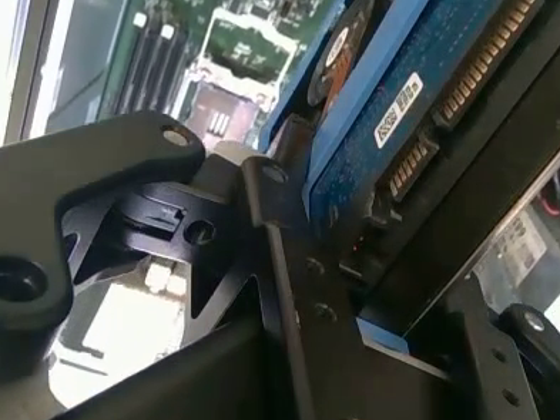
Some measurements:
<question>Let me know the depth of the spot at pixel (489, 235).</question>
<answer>9.7 centimeters</answer>
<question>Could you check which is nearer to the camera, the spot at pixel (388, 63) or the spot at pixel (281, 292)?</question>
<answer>The spot at pixel (281, 292)</answer>
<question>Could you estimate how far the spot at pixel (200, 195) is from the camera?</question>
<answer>10.6 centimeters</answer>
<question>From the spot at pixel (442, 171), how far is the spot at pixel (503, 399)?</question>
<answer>3.8 centimeters</answer>
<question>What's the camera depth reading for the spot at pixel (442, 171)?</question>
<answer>9.5 centimeters</answer>
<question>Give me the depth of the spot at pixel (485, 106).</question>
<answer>8.9 centimeters</answer>
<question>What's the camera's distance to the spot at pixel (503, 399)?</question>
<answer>8.6 centimeters</answer>
